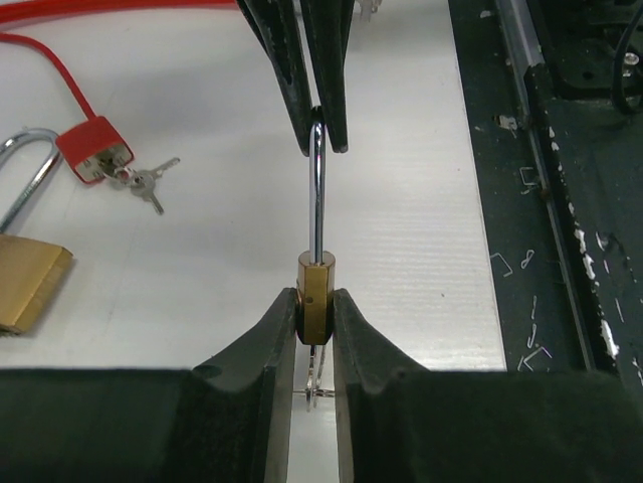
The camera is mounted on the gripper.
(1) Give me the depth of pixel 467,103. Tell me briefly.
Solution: Somewhere near 26.4 cm.
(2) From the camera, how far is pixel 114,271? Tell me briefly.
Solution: Somewhere near 20.9 cm.
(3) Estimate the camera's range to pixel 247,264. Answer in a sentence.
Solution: Its depth is about 20.4 cm.
